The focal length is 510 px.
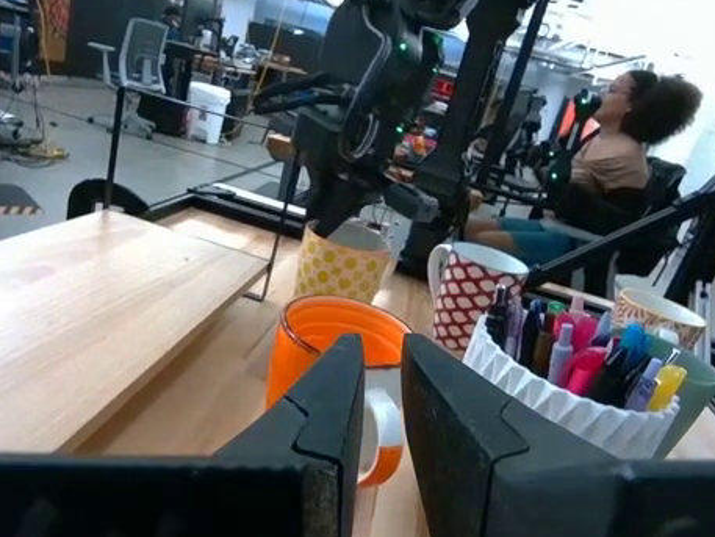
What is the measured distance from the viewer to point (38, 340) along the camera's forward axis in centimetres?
31.2

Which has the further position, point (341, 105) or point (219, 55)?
point (219, 55)

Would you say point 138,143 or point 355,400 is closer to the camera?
point 355,400

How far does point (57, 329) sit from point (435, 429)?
32.5 centimetres

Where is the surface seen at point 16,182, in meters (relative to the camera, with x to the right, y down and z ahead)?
(-2.062, -0.521, 2.973)

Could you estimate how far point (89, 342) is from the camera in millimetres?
325

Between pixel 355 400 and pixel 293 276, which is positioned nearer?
pixel 355 400

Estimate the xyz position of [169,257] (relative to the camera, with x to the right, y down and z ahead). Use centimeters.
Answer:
(-18.1, -1.1, 48.3)

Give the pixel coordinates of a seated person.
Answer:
(620, 140)

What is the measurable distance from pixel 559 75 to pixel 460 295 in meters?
3.480

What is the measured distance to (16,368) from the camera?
282 mm

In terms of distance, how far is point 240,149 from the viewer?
4.493 meters

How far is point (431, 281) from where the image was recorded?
0.606m

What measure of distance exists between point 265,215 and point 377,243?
1.115ft

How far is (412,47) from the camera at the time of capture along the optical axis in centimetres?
38.4

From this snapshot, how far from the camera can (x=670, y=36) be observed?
349.2 centimetres

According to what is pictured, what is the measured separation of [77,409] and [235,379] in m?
0.150

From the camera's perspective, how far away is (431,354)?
0.307 ft
